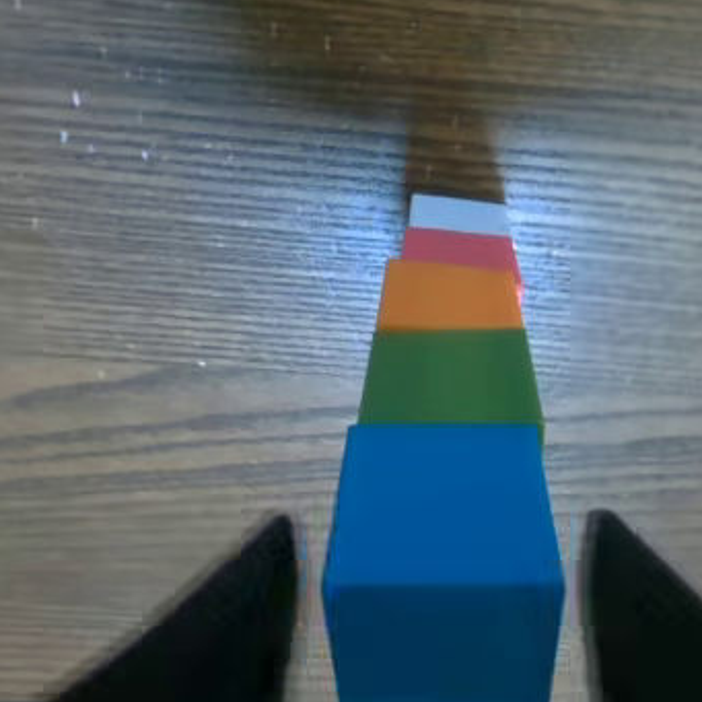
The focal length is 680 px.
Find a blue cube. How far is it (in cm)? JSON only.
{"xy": [486, 628], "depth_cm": 7.2}
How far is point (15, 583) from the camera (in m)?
0.26
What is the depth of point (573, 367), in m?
0.21
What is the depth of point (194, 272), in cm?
19.1
